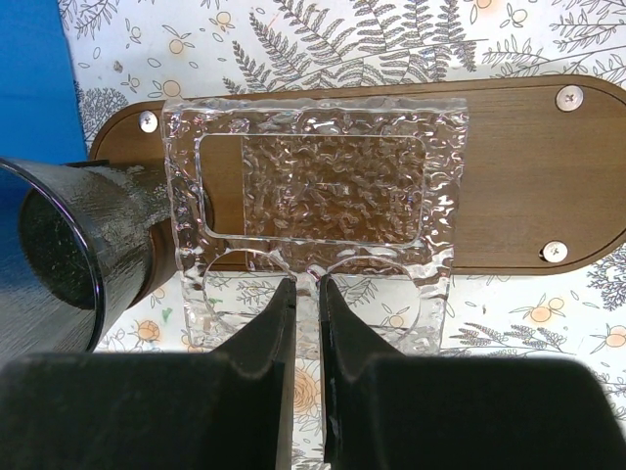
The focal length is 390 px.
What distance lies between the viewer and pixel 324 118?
125mm

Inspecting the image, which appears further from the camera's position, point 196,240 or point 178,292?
point 178,292

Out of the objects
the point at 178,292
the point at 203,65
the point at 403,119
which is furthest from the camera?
the point at 178,292

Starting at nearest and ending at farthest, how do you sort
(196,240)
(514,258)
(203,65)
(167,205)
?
(196,240), (167,205), (514,258), (203,65)

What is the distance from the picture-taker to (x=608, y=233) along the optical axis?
0.634 feet

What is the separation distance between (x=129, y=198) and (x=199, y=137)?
0.138 ft

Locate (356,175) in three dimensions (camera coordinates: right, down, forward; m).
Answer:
(0.015, -0.022, 0.131)

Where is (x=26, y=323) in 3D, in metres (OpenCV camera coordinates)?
(-0.118, 0.035, 0.157)

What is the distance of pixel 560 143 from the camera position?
0.607ft

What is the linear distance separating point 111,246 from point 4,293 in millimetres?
74

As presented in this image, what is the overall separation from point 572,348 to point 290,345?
0.774ft

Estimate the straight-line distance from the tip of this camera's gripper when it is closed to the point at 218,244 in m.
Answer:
0.039

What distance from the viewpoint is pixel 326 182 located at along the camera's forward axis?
0.438 feet

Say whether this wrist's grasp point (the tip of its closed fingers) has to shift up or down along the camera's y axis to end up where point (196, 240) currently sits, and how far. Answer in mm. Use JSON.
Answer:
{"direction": "up", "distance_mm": 19}

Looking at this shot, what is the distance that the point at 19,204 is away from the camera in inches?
6.39

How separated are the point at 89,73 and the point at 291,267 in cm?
20.2

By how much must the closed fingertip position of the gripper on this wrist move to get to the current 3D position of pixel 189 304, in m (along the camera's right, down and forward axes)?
(-0.048, 0.007, 0.005)

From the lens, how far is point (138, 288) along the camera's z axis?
0.508ft

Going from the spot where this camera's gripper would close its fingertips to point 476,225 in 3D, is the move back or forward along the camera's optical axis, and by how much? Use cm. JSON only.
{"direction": "forward", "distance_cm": 5.5}

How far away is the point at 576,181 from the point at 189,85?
0.221m

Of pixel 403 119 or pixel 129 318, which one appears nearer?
pixel 403 119

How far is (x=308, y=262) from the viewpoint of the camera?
14.2 cm

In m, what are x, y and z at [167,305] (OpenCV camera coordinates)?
(-0.107, 0.049, 0.282)

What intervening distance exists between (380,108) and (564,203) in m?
0.129

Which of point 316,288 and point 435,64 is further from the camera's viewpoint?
point 435,64

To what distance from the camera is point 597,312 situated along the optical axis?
23.3 centimetres

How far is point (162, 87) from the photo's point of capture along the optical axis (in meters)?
0.236
